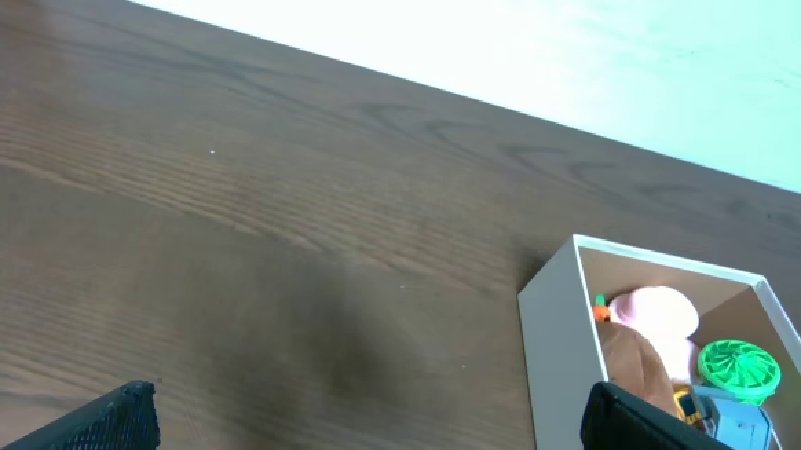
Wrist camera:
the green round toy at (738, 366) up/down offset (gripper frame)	Down 168 millimetres
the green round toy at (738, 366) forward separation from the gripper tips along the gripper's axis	205 millimetres
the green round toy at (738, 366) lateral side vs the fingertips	Right
